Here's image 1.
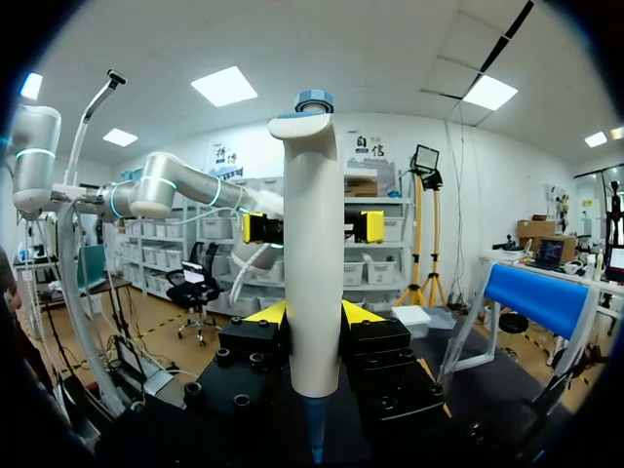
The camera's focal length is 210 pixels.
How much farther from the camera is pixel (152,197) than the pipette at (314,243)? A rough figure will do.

Approx. 0.3 metres.

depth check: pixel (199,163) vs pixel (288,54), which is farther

Pixel (199,163).

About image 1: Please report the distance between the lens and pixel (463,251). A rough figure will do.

Approx. 2.2 metres.

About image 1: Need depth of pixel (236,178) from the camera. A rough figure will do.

Approx. 2.1 metres.

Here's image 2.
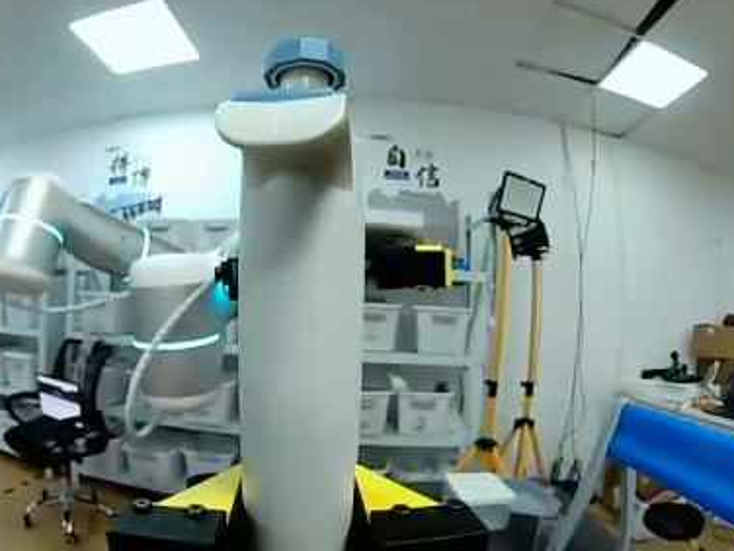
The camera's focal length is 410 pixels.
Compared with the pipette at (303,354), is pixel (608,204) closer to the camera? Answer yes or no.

No.

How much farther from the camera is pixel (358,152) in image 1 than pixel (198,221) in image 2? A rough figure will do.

0.3 metres.

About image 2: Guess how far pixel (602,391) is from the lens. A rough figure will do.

Approx. 2.5 metres.

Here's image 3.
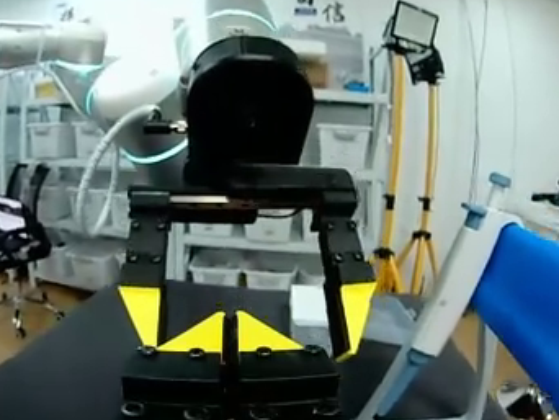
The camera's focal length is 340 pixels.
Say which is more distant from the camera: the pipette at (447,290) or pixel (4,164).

Pixel (4,164).

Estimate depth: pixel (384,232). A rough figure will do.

Approx. 1.8 metres.

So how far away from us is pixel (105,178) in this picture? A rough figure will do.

Approx. 2.2 metres.

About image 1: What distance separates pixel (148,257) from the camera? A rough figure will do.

Approx. 2.3 metres.

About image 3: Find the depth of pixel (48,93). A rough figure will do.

Approx. 1.9 metres.

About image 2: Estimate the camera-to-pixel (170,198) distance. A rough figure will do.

Approx. 2.6 metres.

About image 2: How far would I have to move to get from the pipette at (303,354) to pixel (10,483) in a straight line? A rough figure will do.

Approx. 2.8 metres.

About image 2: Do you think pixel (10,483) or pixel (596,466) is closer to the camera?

Pixel (596,466).

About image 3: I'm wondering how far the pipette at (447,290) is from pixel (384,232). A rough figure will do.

Approx. 1.6 metres.

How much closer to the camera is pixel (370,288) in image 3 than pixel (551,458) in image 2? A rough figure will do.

2.3 metres.

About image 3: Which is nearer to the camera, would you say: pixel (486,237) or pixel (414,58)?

Pixel (486,237).

